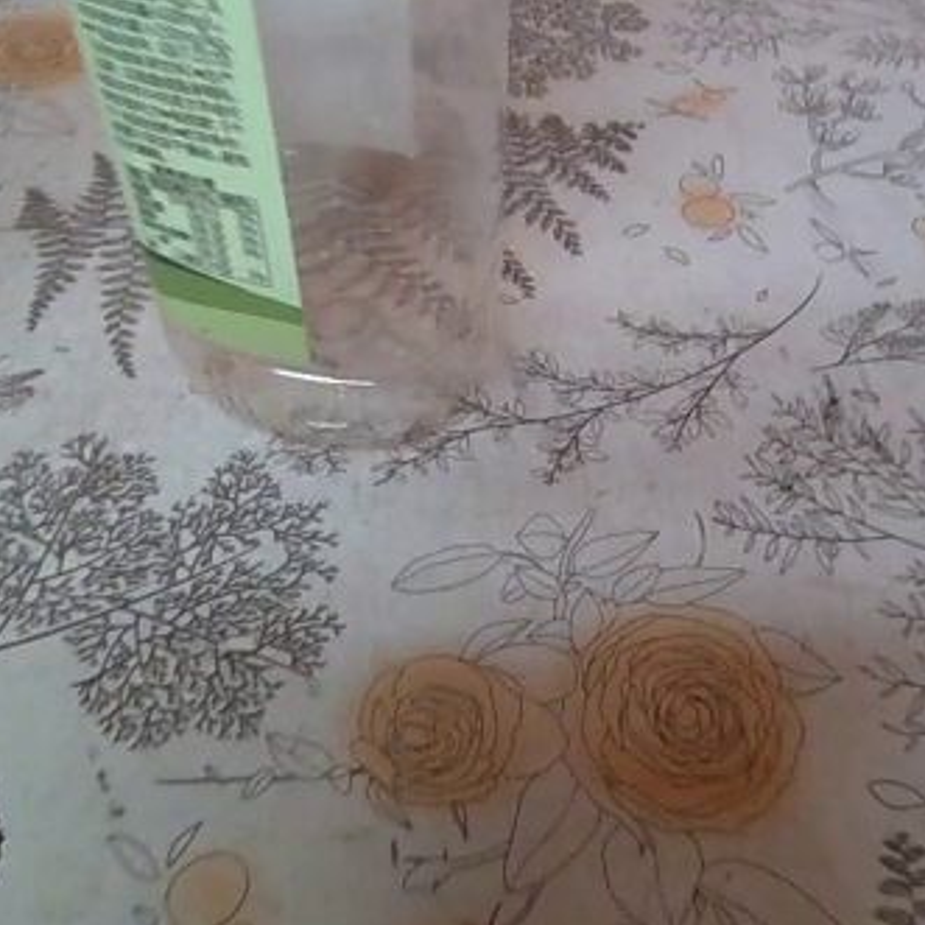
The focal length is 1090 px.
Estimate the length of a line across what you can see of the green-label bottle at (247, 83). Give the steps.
Physical span ≈ 6.2 cm
Opposite edges: (93, 83), (504, 83)
Apparent span = 504 - 93 = 411 px
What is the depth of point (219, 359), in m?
0.20
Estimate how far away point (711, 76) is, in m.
0.30
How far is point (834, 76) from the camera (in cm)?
30.3
